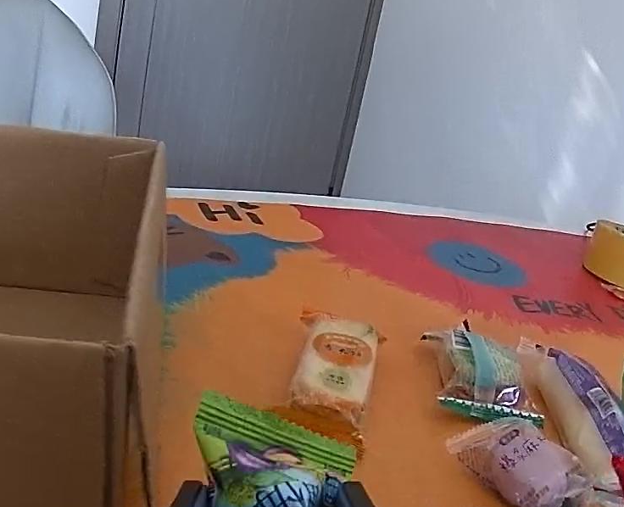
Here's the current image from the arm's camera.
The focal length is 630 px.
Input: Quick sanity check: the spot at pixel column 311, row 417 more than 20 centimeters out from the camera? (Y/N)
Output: Y
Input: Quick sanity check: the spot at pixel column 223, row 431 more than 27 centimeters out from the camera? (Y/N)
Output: N
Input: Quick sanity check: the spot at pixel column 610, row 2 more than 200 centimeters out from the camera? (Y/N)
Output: N
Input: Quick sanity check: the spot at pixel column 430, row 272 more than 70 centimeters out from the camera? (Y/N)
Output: N
